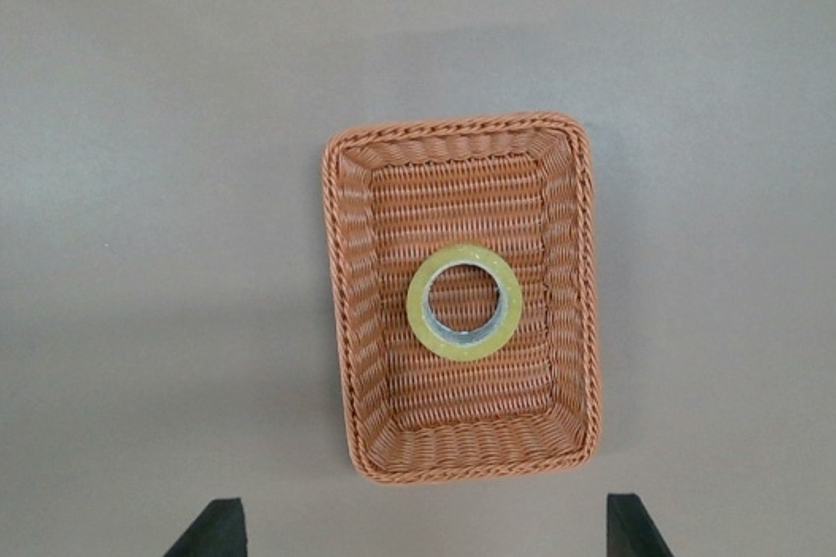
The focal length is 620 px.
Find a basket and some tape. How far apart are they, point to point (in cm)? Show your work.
Basket: pixel (500, 184), depth ~ 61.8 cm
Tape: pixel (457, 345), depth ~ 59.3 cm
Offset across the image ~ 16.4 cm
Depth offset = 61.8 - 59.3 = 2.5 cm
Straight-line distance = sqrt(offset across the image**2 + depth offset**2) = sqrt(16.4**2 + 2.5**2) = 16.6 cm
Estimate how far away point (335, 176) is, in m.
0.56
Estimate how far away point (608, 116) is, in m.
0.61
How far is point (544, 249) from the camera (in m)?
0.62
